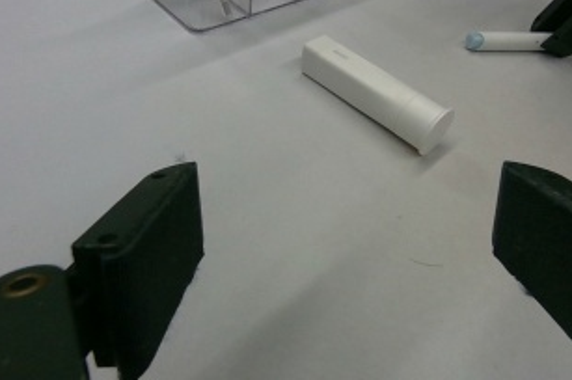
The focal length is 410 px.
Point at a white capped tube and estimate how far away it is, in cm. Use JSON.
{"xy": [377, 94], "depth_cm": 20.9}
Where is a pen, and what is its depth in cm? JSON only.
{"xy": [509, 41], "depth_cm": 28.6}
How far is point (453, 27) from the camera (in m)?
0.308
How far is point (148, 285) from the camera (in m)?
0.069
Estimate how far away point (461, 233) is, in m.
0.180
